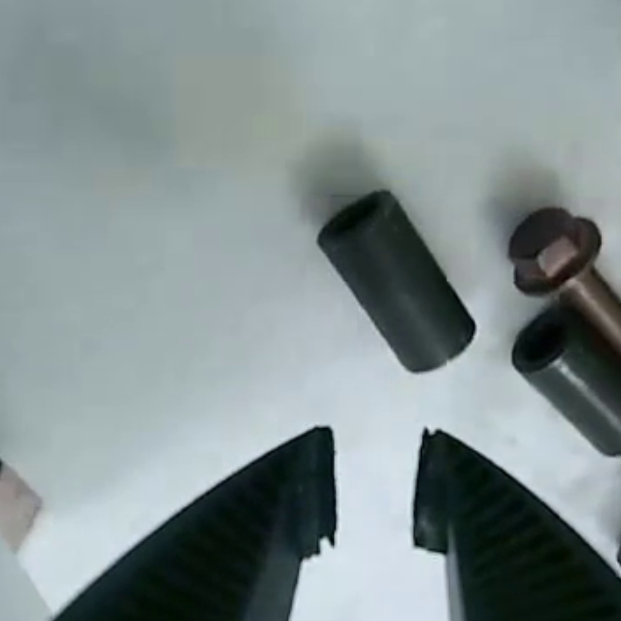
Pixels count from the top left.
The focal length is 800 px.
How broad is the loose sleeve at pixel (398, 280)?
about 1.8 cm
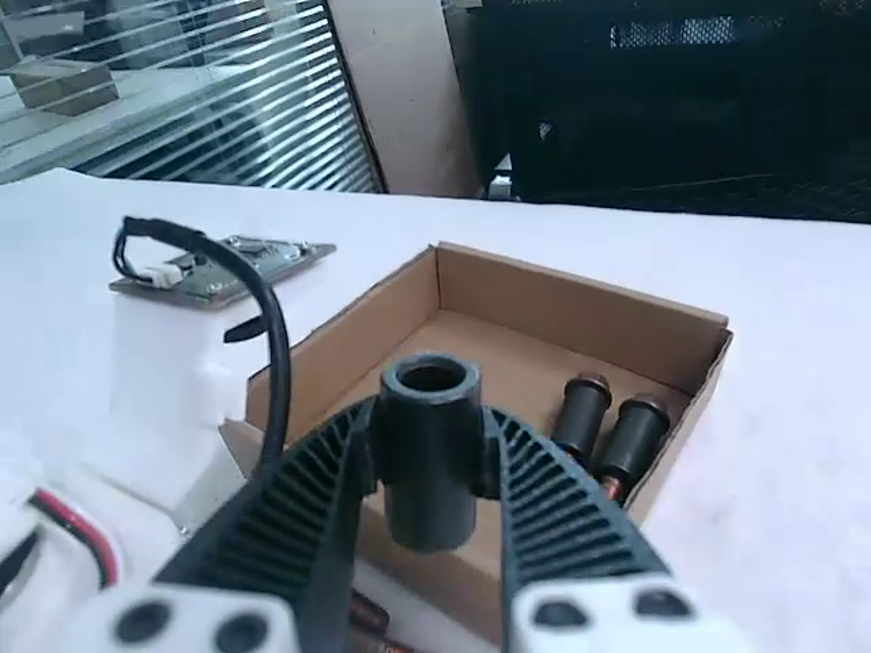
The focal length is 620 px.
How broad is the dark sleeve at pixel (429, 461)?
about 2.3 cm
